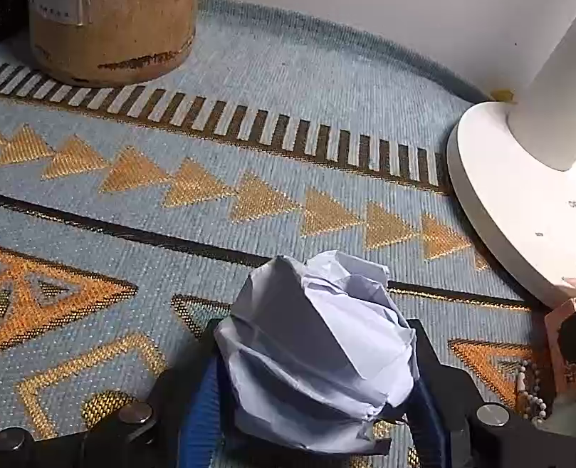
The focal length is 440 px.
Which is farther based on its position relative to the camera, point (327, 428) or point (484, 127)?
point (484, 127)

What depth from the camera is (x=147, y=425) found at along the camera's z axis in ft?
0.254

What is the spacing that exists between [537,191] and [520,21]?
123mm

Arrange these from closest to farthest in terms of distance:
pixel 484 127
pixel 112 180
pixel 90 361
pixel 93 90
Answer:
pixel 90 361
pixel 112 180
pixel 93 90
pixel 484 127

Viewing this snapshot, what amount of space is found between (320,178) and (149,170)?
0.241 feet

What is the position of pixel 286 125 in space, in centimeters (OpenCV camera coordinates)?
(-0.1, -5.2, 20.7)

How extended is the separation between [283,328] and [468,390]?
4.4 cm

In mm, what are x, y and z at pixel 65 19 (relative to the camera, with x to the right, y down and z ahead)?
(-103, -96, 164)

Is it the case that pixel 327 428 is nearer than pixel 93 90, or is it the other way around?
pixel 327 428

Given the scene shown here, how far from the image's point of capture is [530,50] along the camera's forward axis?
24.5 cm

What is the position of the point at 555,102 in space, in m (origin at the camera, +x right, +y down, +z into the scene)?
(0.143, -0.070, 0.196)

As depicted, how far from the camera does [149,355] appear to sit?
5.01 inches

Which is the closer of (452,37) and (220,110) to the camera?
(220,110)

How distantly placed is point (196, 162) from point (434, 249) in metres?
0.108

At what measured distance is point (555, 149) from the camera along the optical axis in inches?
8.25

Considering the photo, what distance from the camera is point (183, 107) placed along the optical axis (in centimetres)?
19.8

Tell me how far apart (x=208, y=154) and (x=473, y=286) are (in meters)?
0.127

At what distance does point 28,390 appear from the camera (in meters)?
0.109

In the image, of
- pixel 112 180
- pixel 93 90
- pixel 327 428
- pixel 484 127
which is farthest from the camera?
pixel 484 127

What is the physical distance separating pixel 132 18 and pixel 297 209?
114 millimetres

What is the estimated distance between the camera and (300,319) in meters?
0.095

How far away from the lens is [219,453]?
0.375 ft

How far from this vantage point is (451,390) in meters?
0.087
